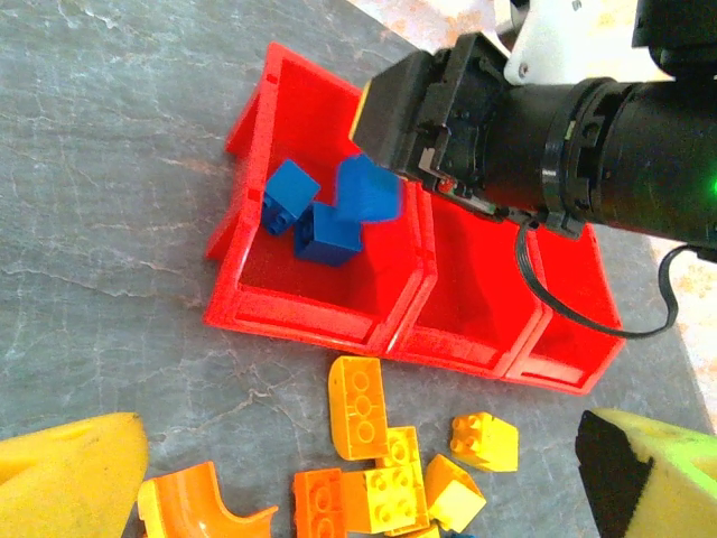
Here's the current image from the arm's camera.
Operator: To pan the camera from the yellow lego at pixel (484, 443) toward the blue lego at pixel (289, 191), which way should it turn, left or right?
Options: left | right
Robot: left
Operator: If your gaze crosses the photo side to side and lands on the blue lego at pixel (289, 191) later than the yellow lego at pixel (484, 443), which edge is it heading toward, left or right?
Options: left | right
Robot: left
